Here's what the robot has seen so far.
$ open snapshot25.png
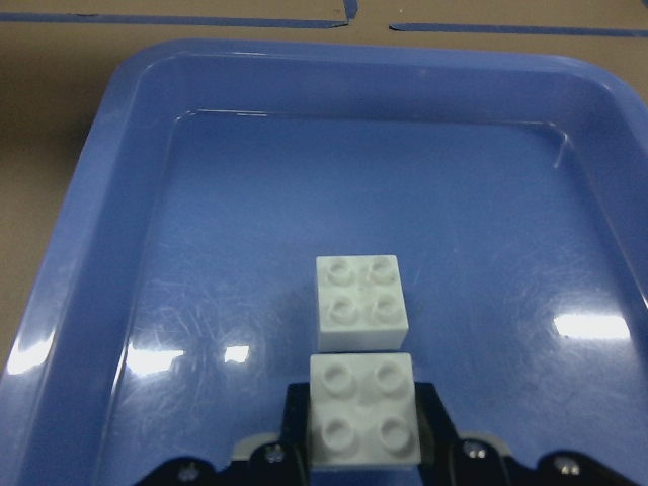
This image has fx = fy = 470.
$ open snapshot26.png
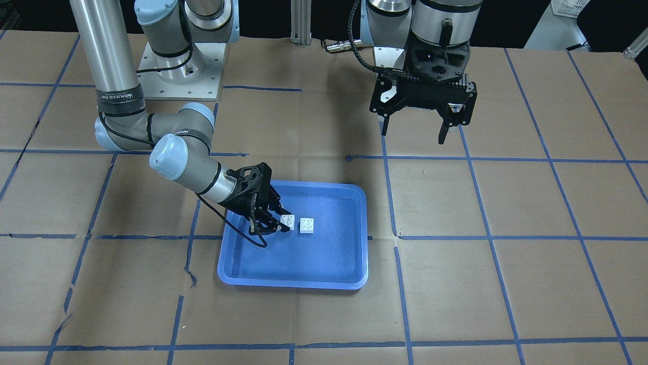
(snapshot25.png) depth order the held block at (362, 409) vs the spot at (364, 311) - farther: spot at (364, 311)
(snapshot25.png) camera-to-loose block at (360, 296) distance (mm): 175
